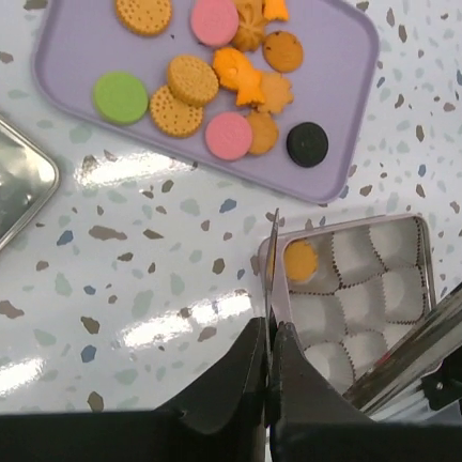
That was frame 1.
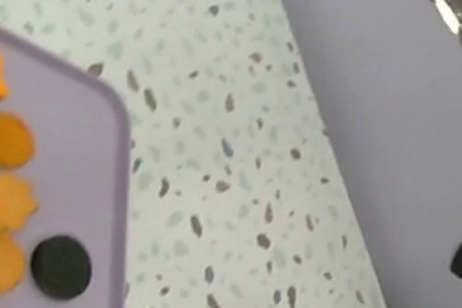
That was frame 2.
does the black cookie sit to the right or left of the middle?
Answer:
left
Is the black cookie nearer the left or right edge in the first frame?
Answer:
right
